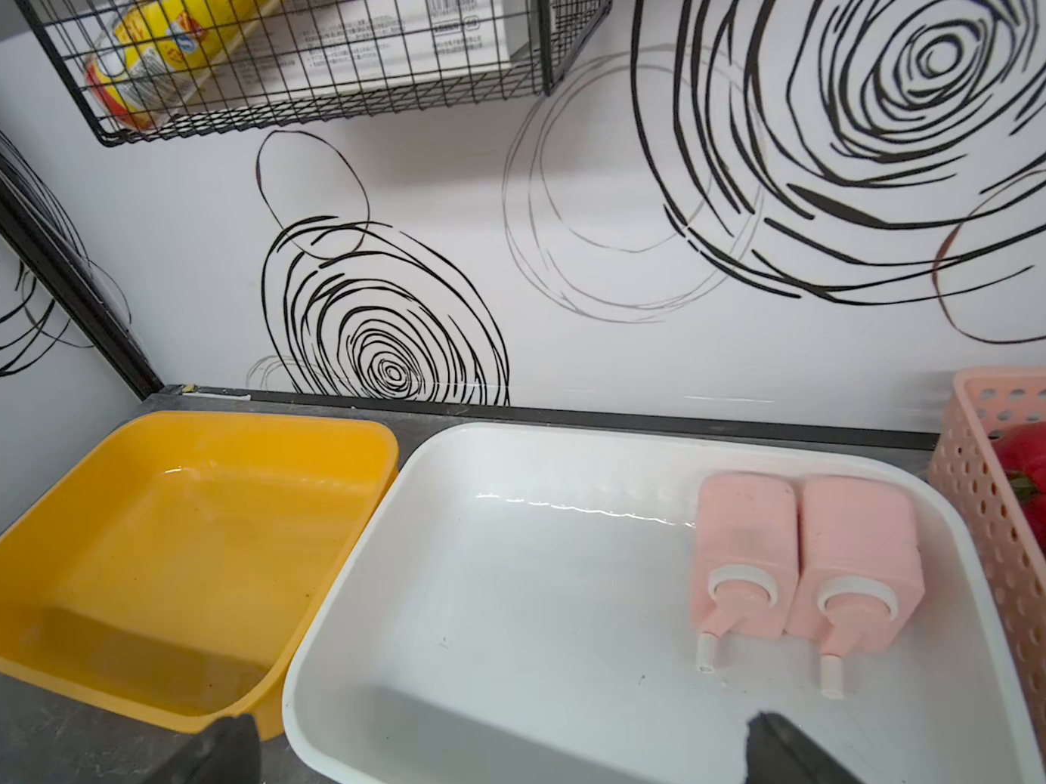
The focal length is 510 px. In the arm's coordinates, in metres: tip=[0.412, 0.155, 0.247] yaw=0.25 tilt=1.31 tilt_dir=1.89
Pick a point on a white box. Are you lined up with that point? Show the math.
White box: at (534, 628)
Going straight down, the gripper lands: below the image
Gap right in the image ≈ -0.030 m
Gap up in the image ≈ 0.153 m
Image right, in the arm's axes = (cos(yaw), sin(yaw)) = (cos(0.25), sin(0.25)) = (0.969, 0.247)
Image up, in the arm's axes = (-sin(yaw), cos(yaw)) = (-0.247, 0.969)
Move = gap right × image right + gap up × image up = -0.030 × (0.969, 0.247) + 0.153 × (-0.247, 0.969) = (-0.067, 0.141) m
Goal = tip + move = (0.412, 0.155) + (-0.067, 0.141) = (0.345, 0.296) m
Length of the move = √((-0.067)² + 0.141²) = 0.156 m
Lined up (within 0.02 m)? 0.156 ≥ 0.02, so no
